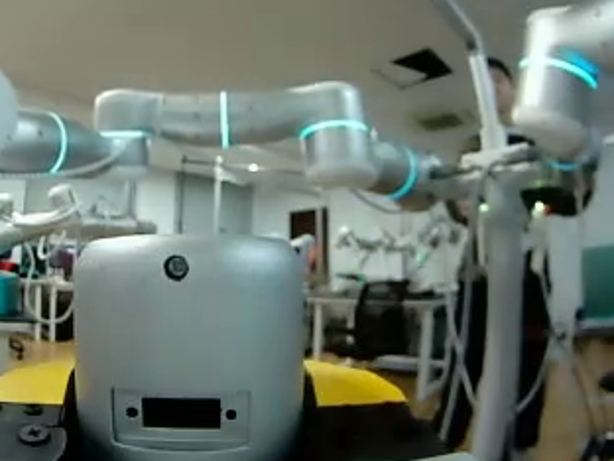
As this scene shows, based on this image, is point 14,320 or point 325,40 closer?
point 14,320

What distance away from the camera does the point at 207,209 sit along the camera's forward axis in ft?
16.376

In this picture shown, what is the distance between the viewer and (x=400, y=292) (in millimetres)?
2927

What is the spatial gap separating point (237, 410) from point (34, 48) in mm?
3493

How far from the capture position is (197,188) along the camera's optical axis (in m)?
4.932

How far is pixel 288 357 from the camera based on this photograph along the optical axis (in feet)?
0.270

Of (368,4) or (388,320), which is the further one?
(388,320)

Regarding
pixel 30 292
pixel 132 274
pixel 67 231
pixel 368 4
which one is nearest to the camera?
pixel 132 274

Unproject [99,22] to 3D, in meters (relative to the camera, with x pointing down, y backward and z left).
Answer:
(-1.442, -2.354, 1.378)

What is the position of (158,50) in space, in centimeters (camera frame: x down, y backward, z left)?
(-138.5, -283.3, 109.6)

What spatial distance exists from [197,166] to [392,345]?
10.664 ft

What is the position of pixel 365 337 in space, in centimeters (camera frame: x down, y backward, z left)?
(73.5, -281.2, -42.2)

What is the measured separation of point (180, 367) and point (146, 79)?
3732 mm

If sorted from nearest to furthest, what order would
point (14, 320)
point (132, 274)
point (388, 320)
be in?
point (132, 274), point (14, 320), point (388, 320)

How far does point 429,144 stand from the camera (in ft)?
16.781

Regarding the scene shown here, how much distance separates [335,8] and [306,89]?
6.921 feet

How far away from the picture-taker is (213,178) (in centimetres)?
505.1

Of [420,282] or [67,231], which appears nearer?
[67,231]

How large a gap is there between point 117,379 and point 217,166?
5062 millimetres

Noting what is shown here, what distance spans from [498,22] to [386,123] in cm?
212.4

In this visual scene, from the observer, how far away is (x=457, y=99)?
12.721ft

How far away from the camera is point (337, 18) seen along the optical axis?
8.519ft

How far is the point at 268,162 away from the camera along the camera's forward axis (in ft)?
17.237
